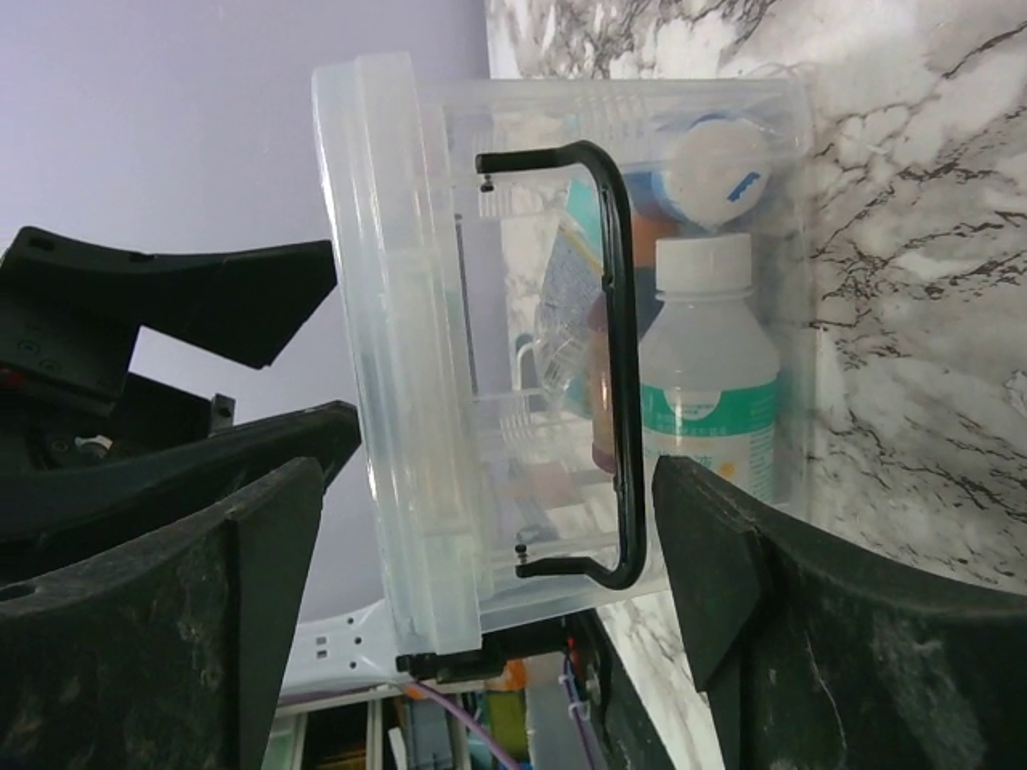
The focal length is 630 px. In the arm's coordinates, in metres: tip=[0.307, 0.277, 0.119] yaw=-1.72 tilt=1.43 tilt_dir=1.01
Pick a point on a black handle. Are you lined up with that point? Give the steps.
Black handle: at (615, 207)
Where the gripper would land, going straight down: (878, 426)
Error right in the picture ~ -0.008 m
Error up in the picture ~ 0.056 m
Picture right, in the arm's axes = (cos(yaw), sin(yaw)) = (cos(-1.72), sin(-1.72)) = (-0.149, -0.989)
Picture up, in the arm's axes = (-sin(yaw), cos(yaw)) = (0.989, -0.149)
Move = error right * picture right + error up * picture up = -0.008 * (-0.149, -0.989) + 0.056 * (0.989, -0.149) = (0.057, 0.000) m
New position = tip + move = (0.307, 0.277) + (0.057, 0.000) = (0.364, 0.277) m
Length of the move = sqrt(0.057**2 + 0.000**2) = 0.057 m
Lined up (within 0.02 m)? 0.057 >= 0.02, so no
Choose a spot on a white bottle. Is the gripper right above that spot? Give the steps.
White bottle: at (708, 356)
Where the gripper would land, going straight down: (878, 426)
Error right in the picture ~ -0.035 m
Error up in the picture ~ 0.007 m
Picture right, in the arm's axes = (cos(yaw), sin(yaw)) = (cos(-1.72), sin(-1.72)) = (-0.149, -0.989)
Picture up, in the arm's axes = (-sin(yaw), cos(yaw)) = (0.989, -0.149)
Move = error right * picture right + error up * picture up = -0.035 * (-0.149, -0.989) + 0.007 * (0.989, -0.149) = (0.012, 0.034) m
New position = tip + move = (0.307, 0.277) + (0.012, 0.034) = (0.319, 0.311) m
Length of the move = sqrt(0.012**2 + 0.034**2) = 0.036 m
Lined up (within 0.02 m)? 0.036 >= 0.02, so no
